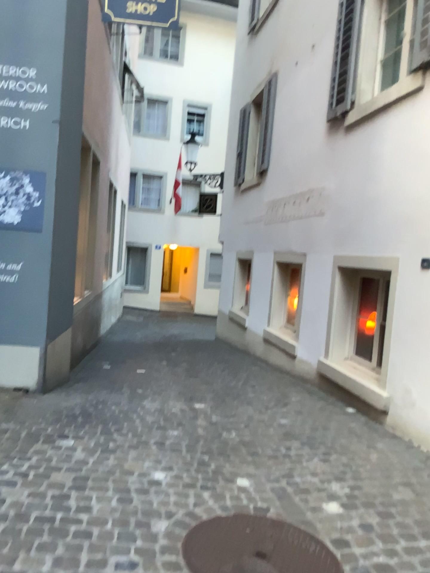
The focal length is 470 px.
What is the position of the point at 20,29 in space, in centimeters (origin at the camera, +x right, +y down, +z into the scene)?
(-163, -211, 397)

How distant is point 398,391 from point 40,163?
11.7 feet

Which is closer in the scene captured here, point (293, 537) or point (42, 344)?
point (293, 537)

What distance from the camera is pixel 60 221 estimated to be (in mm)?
4176

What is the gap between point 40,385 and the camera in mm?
4043

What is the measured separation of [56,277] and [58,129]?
1.27 metres

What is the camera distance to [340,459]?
3.18 meters

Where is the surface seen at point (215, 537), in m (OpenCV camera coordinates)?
(0.00, 1.17, 2.15)

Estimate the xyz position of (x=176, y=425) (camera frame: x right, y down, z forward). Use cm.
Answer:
(-28, 109, 356)

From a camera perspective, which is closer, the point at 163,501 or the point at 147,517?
the point at 147,517

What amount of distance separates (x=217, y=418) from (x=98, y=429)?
40.6 inches

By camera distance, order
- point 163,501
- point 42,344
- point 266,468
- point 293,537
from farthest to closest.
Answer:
point 42,344 → point 266,468 → point 163,501 → point 293,537

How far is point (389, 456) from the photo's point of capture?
10.6 feet

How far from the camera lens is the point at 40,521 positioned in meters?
2.08

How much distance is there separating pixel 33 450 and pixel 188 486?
0.94m

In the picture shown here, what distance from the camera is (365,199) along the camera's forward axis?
15.2 ft

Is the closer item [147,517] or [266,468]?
[147,517]

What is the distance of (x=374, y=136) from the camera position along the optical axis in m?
4.57

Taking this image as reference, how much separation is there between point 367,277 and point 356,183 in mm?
970

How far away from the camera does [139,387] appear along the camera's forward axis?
14.9 feet

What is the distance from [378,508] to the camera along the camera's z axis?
2.55 metres

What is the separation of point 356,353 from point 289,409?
1153 mm

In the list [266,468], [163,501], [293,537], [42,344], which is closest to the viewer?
[293,537]
